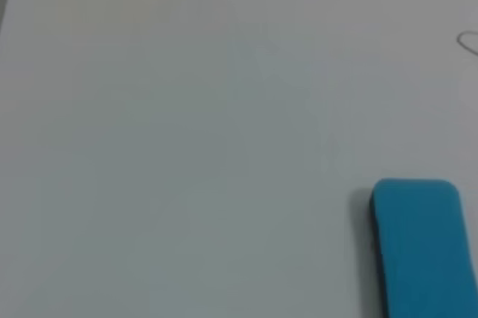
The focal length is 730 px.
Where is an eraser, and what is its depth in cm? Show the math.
Location: (432, 301)
Edge pixels: (379, 277), (472, 266)
Size in the image = sqrt((472 - 379)^2 + (277 - 266)^2) = 94 px
Real size ≈ 5.2 cm
Depth = focal length * real size / size in the image = 730 * 5.2 / 94 = 40.4 cm
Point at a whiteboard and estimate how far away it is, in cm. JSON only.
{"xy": [158, 292], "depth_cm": 40.9}
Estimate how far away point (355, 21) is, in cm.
53.2
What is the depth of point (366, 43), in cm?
52.1
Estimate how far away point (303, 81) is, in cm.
49.8
